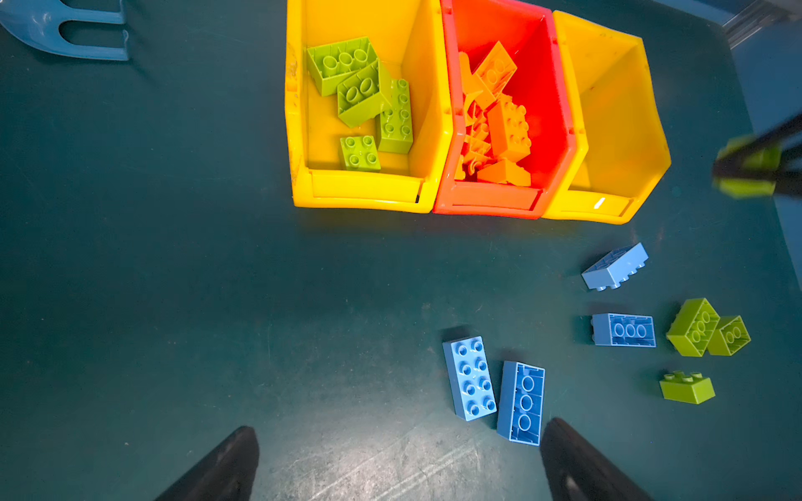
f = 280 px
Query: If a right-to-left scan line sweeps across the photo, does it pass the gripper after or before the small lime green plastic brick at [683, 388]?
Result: After
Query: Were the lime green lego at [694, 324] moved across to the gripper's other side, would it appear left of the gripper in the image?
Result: Yes
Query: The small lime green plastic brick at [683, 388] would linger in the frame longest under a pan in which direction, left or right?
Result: Right
